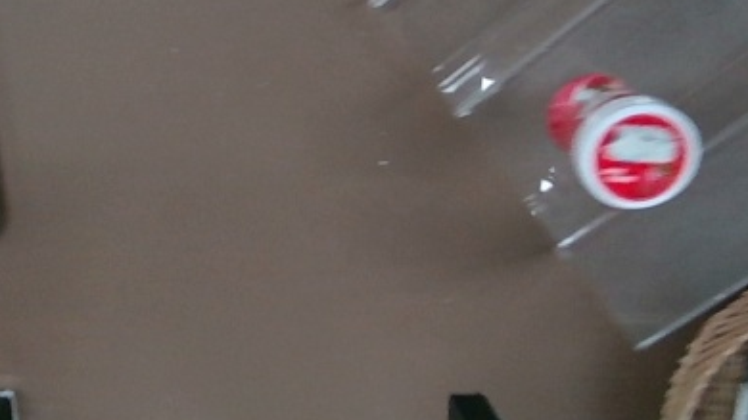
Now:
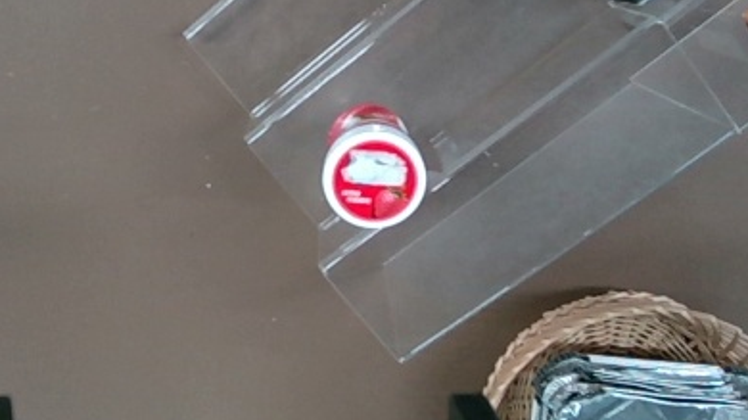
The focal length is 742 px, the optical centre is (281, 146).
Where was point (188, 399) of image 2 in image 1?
[354, 384]
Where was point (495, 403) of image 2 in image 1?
[693, 389]
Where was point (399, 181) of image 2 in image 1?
[669, 157]
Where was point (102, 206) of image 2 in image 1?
[269, 186]
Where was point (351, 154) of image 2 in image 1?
[616, 130]
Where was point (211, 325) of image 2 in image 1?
[381, 307]
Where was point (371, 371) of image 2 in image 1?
[549, 352]
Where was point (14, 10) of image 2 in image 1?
out of view
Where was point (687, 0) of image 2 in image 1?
out of view
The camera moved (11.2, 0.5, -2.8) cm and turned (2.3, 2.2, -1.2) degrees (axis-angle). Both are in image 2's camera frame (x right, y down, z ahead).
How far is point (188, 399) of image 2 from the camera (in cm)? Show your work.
Same point in image 1: (354, 384)
Lens distortion: small
Corrected for the turn = (354, 384) rotated by (-2.3, -2.2, 1.2) degrees = (321, 418)
Shift in x = 321 − 188 = 133 px
Pixels from centre = 321 − 281 = 40 px
Depth = (focal length × move right − pixels from centre × move ahead) / shift = (742 × 11.2 − 40 × (-2.8)) / 133 = (8310.4 − (-112)) / 133 = 8422.4 / 133 = 63.3 cm
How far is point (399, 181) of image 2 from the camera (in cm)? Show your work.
Same point in image 1: (669, 157)
Lens distortion: small
Corrected for the turn = (669, 157) rotated by (-2.3, -2.2, 1.2) degrees = (633, 194)
Shift in x = 633 − 399 = 234 px
Pixels from centre = 633 − 281 = 352 px
Depth = (focal length × move right − pixels from centre × move ahead) / shift = (742 × 11.2 − 352 × (-2.8)) / 234 = (8310.4 − (-985.6)) / 234 = 9296 / 234 = 39.7 cm
